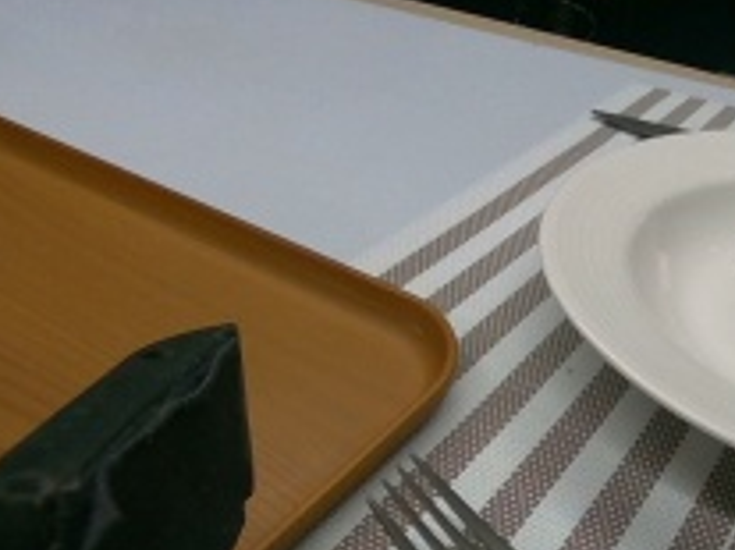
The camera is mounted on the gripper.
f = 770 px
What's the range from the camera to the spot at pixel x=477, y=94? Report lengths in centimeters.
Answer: roughly 44.6 centimeters
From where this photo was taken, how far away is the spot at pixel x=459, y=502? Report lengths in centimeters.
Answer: roughly 18.2 centimeters
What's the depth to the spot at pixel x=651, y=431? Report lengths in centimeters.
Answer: roughly 21.0 centimeters
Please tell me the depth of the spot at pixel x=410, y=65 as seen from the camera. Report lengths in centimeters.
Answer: roughly 48.7 centimeters
